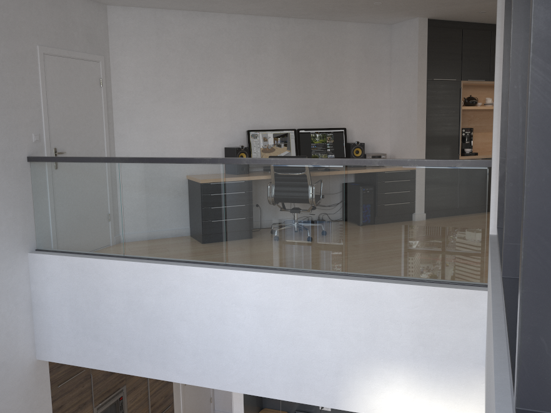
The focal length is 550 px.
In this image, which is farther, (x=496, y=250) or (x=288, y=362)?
(x=288, y=362)

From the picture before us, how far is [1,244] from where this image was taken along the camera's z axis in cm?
495

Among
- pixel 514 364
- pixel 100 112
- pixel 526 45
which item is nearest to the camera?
pixel 514 364

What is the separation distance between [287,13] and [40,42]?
9.62ft

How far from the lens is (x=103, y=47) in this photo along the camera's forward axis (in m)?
6.12

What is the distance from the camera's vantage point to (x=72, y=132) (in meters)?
5.73

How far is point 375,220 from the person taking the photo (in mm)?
4122

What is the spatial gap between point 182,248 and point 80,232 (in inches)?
41.6

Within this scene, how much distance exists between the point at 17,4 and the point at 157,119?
6.51 ft

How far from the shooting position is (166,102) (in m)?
6.57

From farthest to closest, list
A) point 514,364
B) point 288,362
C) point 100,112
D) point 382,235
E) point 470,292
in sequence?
point 100,112 → point 288,362 → point 382,235 → point 470,292 → point 514,364

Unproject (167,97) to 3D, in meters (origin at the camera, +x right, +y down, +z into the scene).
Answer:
(-1.28, -1.30, 6.56)

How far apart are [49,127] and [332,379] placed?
11.7ft

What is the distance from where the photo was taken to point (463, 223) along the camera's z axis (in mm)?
3902

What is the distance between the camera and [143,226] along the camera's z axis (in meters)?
4.86

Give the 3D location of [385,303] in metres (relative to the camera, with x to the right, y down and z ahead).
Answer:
(0.81, 0.71, 4.09)

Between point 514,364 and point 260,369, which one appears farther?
point 260,369

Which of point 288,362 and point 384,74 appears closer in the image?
point 288,362

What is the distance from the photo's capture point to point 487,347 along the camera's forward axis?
3.12 metres

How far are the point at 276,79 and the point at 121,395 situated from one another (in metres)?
4.34

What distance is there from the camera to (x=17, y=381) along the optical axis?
519 cm

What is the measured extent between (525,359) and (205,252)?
11.6 feet

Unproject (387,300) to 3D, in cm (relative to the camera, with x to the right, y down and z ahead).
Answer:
(82, 69, 408)
